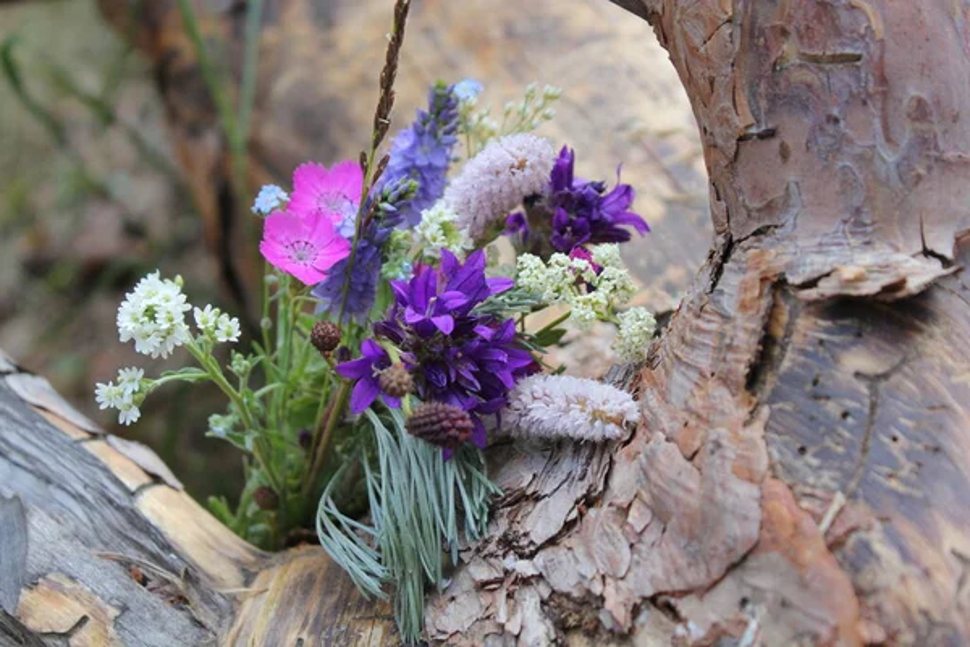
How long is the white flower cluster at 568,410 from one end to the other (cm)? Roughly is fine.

Approx. 4 cm

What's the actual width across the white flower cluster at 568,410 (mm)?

Approx. 17 mm

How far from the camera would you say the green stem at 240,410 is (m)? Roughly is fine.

Approx. 0.40 m

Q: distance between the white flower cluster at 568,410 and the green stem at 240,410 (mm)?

Approx. 102 mm

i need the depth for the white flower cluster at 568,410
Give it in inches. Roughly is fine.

Approx. 14 in

